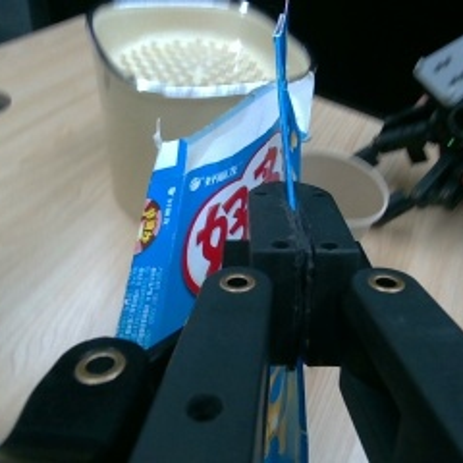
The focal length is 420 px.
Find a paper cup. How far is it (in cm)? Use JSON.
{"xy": [336, 172], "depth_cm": 30.0}
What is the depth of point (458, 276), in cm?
34.7
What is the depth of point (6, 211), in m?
0.32
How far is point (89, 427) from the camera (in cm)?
5.0
